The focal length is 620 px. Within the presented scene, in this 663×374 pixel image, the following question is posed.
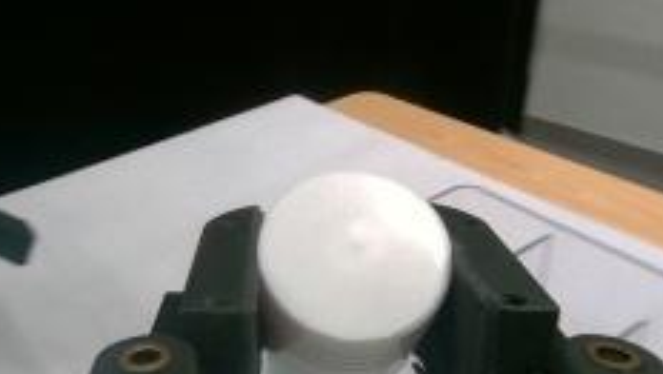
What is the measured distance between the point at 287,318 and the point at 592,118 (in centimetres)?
181.6

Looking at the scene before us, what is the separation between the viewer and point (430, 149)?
56.4 cm

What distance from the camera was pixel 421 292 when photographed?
0.085m

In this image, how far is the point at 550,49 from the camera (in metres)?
1.758

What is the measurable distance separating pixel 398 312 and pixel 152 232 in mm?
375

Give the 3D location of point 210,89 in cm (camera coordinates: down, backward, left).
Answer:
(-16.8, -107.5, 21.2)

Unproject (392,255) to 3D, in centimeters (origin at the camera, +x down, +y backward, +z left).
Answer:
(1.0, -8.7, -0.8)

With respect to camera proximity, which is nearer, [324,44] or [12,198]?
[12,198]

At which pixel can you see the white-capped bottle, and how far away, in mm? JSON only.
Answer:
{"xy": [347, 295], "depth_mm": 84}

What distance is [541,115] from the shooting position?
1.853 metres

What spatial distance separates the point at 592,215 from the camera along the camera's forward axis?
46.0cm

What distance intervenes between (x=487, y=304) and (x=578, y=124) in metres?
1.831

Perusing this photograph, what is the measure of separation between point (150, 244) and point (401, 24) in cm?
106.0

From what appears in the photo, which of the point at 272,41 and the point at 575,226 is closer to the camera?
the point at 575,226

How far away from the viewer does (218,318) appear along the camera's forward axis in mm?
72

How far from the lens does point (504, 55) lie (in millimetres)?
1389

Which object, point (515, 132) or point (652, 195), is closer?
point (652, 195)

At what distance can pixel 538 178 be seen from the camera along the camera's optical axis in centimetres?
51.0
